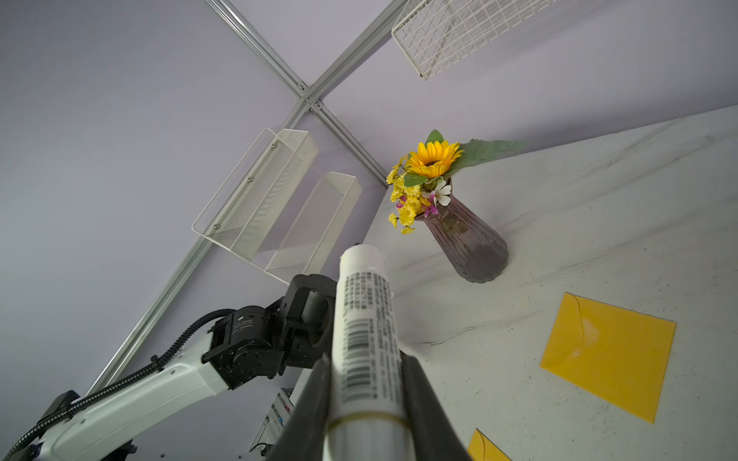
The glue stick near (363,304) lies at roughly 9.4 cm from the camera.
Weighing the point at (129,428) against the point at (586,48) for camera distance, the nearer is the point at (129,428).
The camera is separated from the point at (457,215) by 41.9 cm.
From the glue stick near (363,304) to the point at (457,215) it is 36.1 cm.
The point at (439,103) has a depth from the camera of 62.3 cm.
